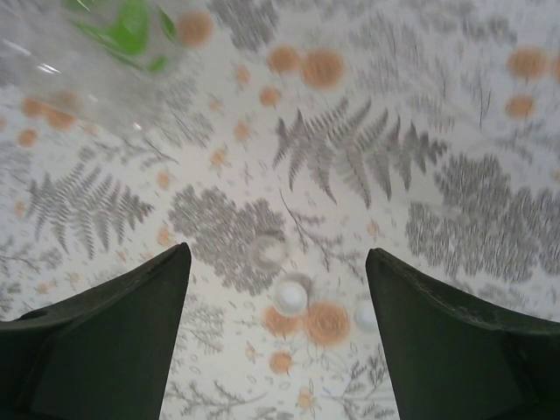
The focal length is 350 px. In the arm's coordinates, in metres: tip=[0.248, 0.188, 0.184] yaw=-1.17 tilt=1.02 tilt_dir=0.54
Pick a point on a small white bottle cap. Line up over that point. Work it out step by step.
Small white bottle cap: at (364, 315)
Spot straight below the gripper: (320, 254)
Offset right in the image ≈ 0.037 m
Offset up in the image ≈ -0.053 m
Image right, in the arm's axes = (cos(yaw), sin(yaw)) = (cos(-1.17), sin(-1.17)) = (0.390, -0.921)
Image up, in the arm's axes = (-sin(yaw), cos(yaw)) = (0.921, 0.390)
Move = offset right * image right + offset up * image up = 0.037 * (0.390, -0.921) + (-0.053) * (0.921, 0.390) = (-0.034, -0.055) m
New position = tip + move = (0.248, 0.188) + (-0.034, -0.055) = (0.214, 0.133) m
Length of the move = sqrt((-0.034)^2 + (-0.055)^2) = 0.065 m
Lined up before moving (within 0.02 m)? 0.065 >= 0.02, so no
